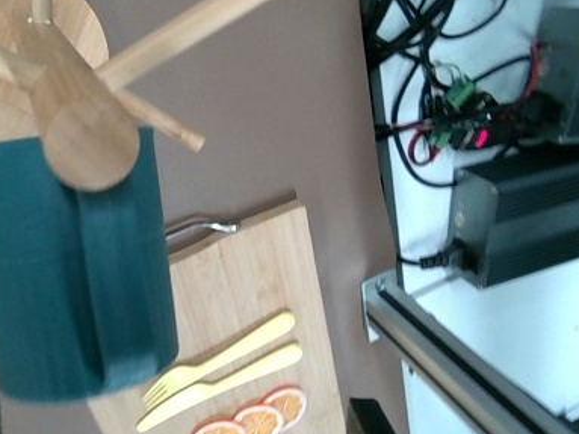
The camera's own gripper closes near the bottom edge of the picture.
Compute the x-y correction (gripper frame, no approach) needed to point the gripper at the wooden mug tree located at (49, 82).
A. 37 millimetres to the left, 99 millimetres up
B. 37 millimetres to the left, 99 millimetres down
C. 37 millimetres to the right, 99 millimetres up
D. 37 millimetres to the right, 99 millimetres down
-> A
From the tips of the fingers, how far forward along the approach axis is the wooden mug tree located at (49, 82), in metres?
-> 0.015 metres
